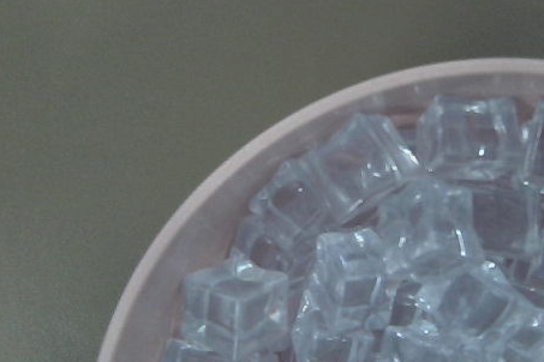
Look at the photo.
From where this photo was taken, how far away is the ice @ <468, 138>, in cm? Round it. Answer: Looks like 16cm.
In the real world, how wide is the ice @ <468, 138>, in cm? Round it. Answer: It's about 3cm across.
